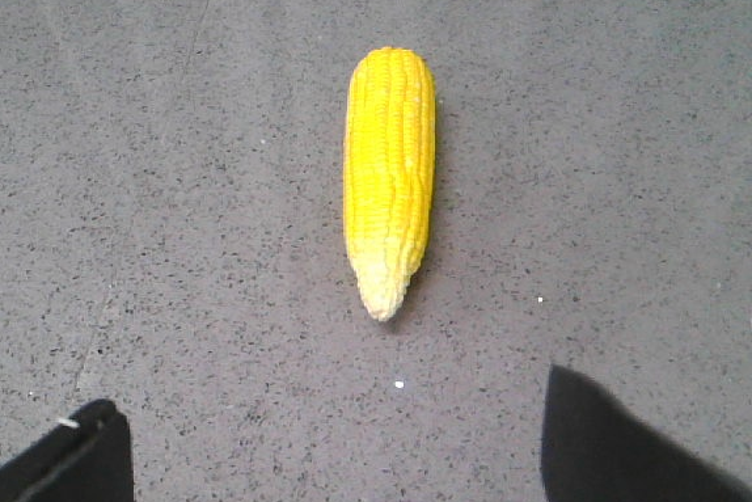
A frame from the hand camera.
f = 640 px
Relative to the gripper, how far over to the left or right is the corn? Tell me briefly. Looks like 27 millimetres to the right.
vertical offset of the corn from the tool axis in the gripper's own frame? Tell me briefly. Moving 15 millimetres up aligns it.
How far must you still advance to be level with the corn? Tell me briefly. About 241 millimetres, forward only.
